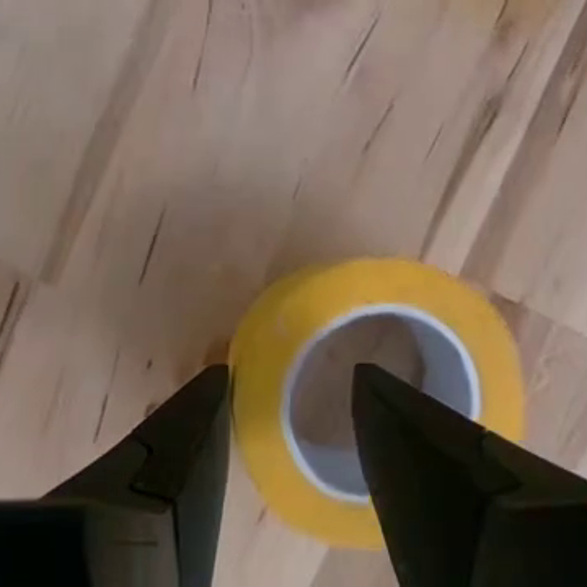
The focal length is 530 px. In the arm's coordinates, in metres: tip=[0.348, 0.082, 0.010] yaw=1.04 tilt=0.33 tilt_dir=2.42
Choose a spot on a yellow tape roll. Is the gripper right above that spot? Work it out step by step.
Yellow tape roll: pixel (478, 335)
Spot straight below the gripper: (298, 382)
Error right in the picture: about 0.039 m
Error up in the picture: about 0.009 m
Picture right, in the arm's axes = (cos(yaw), sin(yaw)) = (cos(1.04), sin(1.04)) = (0.506, 0.862)
Picture up, in the arm's axes = (-sin(yaw), cos(yaw)) = (-0.862, 0.506)
Move = error right * picture right + error up * picture up = 0.039 * (0.506, 0.862) + 0.009 * (-0.862, 0.506) = (0.012, 0.038) m
New position = tip + move = (0.348, 0.082) + (0.012, 0.038) = (0.360, 0.120) m
Distance to move = sqrt(0.012^2 + 0.038^2) = 0.040 m
Lined up (within 0.02 m)? 0.040 >= 0.02, so no
